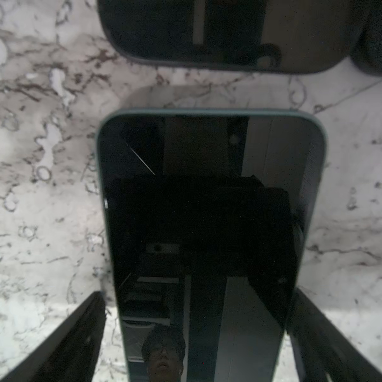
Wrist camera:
Operator: If I want the fingers aimed exactly at the flat phones at (221,32), how do I shift them without going forward, in centimeters? Just the number. Count right and up as positive.
Robot: 1.0, 9.6
Operator: How far is the flat phones at (221,32) from me, looking through this camera, in centimeters? Just the number.
Robot: 5.8
